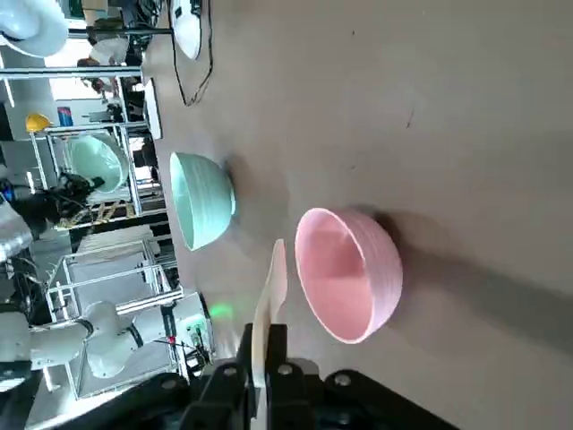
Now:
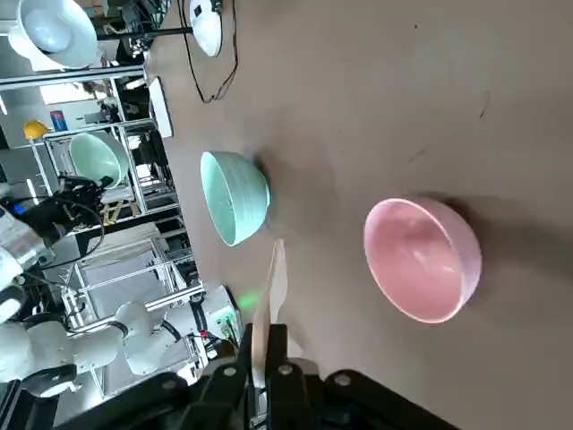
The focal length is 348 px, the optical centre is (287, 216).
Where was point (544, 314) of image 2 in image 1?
[458, 343]
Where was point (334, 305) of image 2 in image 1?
[285, 319]
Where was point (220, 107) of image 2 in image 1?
[199, 111]
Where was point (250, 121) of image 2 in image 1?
[221, 125]
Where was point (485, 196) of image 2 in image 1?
[409, 212]
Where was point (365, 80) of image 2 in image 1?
[311, 86]
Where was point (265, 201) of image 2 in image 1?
[229, 206]
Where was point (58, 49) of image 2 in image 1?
[26, 37]
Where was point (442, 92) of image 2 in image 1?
[373, 101]
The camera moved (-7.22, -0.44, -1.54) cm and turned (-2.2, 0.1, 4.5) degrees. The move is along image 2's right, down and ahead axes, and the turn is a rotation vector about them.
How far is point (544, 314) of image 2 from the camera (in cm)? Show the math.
Same point in image 1: (458, 343)
Lens distortion: small
Without the rotation = (458, 343) rotated by (2.2, -0.1, -4.5) degrees = (464, 314)
Parallax in x = 464 − 544 = -80 px
Pixels from centre = 464 − 287 = 177 px
Depth = (focal length × move right − pixels from centre × move ahead) ÷ parallax = (348 × (-7.22) − 177 × (-1.54)) ÷ (-80) = (-2512.56 − (-272.58)) ÷ (-80) = -2239.98 ÷ (-80) = 28.0 cm
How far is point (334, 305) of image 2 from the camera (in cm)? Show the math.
Same point in image 1: (285, 319)
Lens distortion: small
Without the rotation = (285, 319) rotated by (2.2, -0.1, -4.5) degrees = (292, 305)
Parallax in x = 292 − 334 = -42 px
Pixels from centre = 292 − 287 = 5 px
Depth = (focal length × move right − pixels from centre × move ahead) ÷ parallax = (348 × (-7.22) − 5 × (-1.54)) ÷ (-42) = (-2512.56 − (-7.7)) ÷ (-42) = -2504.86 ÷ (-42) = 59.6 cm
